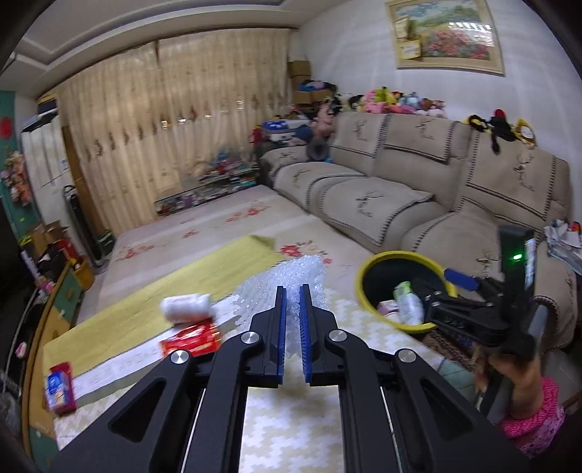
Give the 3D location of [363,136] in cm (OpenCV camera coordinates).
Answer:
(67.0, -93.1, 178.4)

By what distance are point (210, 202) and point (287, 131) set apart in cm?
113.9

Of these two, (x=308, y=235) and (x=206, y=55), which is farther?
(x=206, y=55)

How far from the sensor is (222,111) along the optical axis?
7.767ft

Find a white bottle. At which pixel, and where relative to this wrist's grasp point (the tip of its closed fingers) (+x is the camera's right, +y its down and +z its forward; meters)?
[185,307], offset (-0.169, 0.077, 0.200)

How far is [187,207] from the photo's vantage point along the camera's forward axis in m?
2.330

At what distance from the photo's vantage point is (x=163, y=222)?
6.899 ft

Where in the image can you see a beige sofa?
[418, 189]

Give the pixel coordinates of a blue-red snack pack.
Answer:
[60, 389]

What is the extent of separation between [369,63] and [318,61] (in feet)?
2.920

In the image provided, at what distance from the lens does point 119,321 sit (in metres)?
0.331

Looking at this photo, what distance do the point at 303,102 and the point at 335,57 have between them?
71.1cm

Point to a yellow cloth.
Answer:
(174, 291)

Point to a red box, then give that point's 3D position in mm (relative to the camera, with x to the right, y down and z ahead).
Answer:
(191, 338), at (-157, 159, 314)

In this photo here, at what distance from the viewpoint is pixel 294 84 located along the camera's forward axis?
8.121 feet

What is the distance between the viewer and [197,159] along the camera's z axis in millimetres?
2566

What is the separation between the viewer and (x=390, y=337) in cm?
29.2

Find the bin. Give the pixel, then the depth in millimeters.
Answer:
(363, 276), 485 millimeters

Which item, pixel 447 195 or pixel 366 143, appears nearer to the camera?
pixel 447 195

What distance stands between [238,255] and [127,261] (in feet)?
5.473

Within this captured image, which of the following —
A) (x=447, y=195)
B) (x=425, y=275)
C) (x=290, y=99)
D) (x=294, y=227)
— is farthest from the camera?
(x=290, y=99)

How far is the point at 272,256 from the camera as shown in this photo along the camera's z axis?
1.576 ft

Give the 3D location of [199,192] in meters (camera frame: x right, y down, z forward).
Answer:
(-1.018, -0.551, 2.394)
